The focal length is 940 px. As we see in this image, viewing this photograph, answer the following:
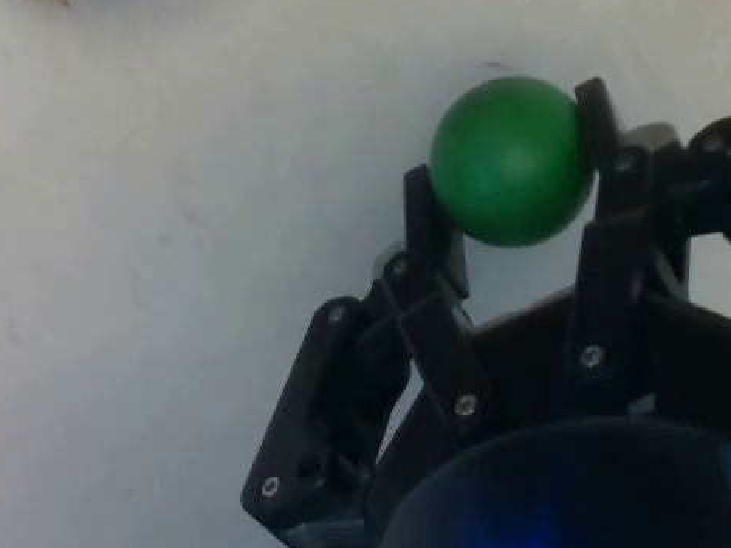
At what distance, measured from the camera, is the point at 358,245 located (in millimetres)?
377

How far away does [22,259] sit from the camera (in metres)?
0.381

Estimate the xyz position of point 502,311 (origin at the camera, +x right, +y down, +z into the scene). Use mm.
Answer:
(58, 16, 395)

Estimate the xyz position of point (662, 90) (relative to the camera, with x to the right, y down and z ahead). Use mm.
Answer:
(106, -66, 337)

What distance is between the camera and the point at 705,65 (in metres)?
0.331

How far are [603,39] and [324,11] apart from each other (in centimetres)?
9.6

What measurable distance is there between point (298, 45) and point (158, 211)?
8.8 centimetres

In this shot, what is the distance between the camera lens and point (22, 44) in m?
0.329

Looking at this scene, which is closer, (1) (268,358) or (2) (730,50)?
(2) (730,50)

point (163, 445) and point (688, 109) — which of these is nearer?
point (688, 109)

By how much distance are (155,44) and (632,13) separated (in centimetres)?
16.3

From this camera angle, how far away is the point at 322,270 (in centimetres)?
38.4

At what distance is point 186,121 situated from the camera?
0.346 m

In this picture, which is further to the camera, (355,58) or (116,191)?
(116,191)

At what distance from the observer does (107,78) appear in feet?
1.102

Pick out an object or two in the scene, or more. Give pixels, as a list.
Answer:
- small green ball (508,161)

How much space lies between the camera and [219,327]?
402 millimetres

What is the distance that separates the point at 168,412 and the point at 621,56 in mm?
248
